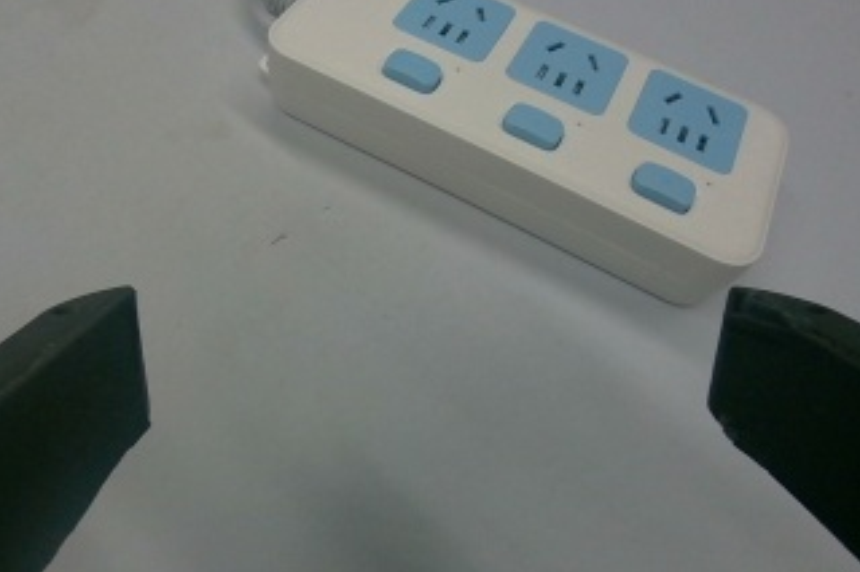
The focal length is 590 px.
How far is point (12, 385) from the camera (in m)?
0.064
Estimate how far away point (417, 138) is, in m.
0.185
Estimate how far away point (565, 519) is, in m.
0.153
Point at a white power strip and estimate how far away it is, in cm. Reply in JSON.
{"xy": [624, 159], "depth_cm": 17.6}
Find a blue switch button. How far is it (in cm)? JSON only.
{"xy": [659, 183], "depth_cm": 17.0}
